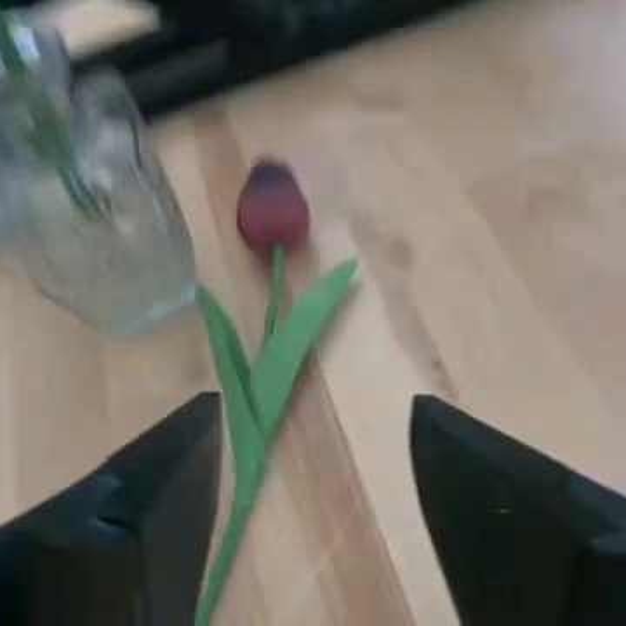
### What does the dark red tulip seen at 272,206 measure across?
roughly 34 millimeters

